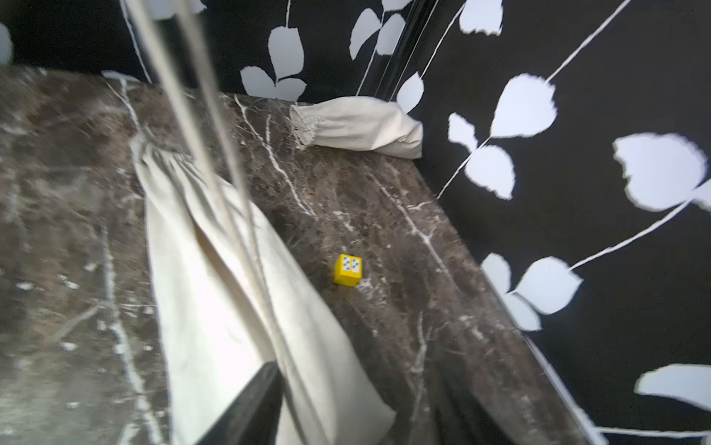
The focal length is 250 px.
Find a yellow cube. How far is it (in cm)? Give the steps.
Location: (349, 264)
Opposite edges: (334, 267), (362, 273)
Size in pixels = sqrt((362 - 334)**2 + (273 - 267)**2) = 29 px
True size ~ 3.6 cm
Distance from the camera = focal length * true size / size in pixels = 250 * 3.6 / 29 = 31.0 cm
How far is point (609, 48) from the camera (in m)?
0.32
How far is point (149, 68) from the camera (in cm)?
43.5
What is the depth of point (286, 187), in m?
0.40
